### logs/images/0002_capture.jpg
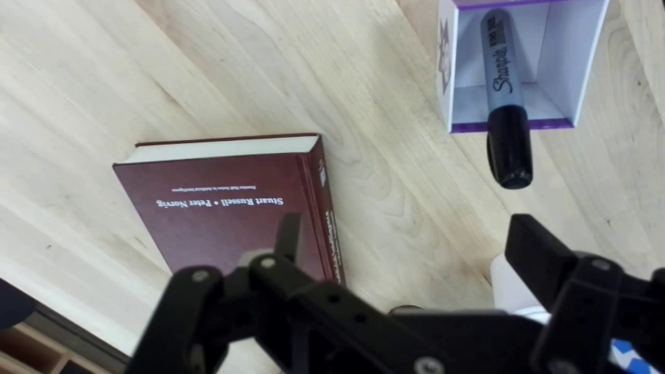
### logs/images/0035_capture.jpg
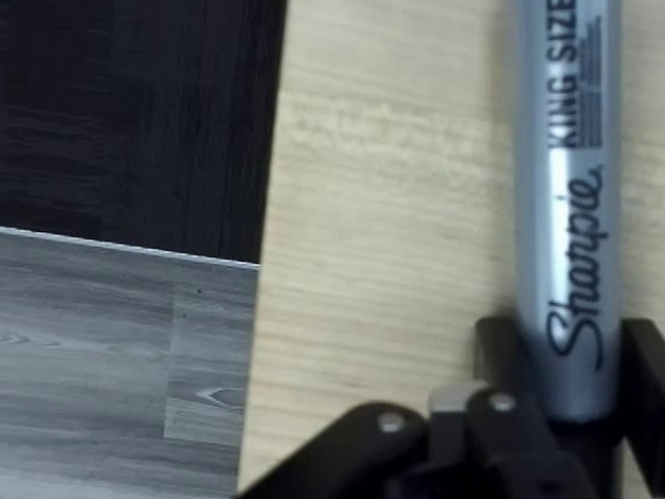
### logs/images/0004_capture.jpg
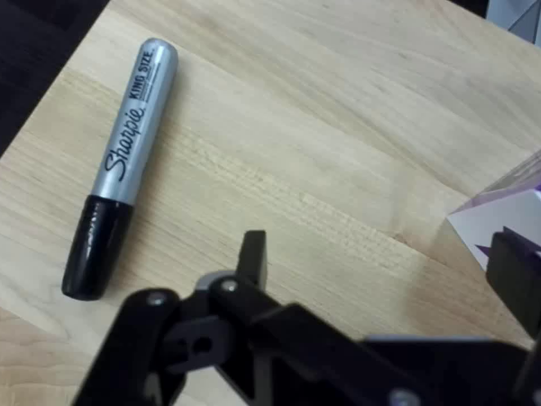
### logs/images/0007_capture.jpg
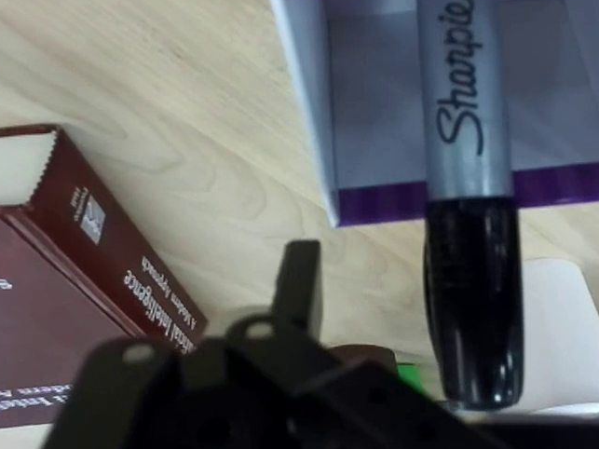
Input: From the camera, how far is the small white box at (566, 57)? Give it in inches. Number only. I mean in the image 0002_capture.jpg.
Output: 9.9
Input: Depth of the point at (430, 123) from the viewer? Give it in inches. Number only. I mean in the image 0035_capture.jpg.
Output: 6.4
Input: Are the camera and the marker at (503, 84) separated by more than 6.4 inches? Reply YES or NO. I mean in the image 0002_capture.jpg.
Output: YES.
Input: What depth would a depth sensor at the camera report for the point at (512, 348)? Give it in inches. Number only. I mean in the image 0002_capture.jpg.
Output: 3.3
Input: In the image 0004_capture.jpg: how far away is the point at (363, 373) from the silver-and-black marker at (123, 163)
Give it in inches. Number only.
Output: 6.8
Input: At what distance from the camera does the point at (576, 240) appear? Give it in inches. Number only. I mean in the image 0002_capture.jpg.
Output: 15.9
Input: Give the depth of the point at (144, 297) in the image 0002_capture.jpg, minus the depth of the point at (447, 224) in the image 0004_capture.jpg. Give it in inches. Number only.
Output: 12.6
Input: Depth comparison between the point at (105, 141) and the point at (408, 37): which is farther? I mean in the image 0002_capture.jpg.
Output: point at (105, 141)
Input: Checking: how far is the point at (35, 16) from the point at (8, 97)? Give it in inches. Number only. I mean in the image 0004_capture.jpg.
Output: 8.8
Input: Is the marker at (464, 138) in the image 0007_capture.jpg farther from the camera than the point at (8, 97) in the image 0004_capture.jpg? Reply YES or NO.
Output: NO.
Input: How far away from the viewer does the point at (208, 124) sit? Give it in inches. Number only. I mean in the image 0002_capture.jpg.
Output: 14.6
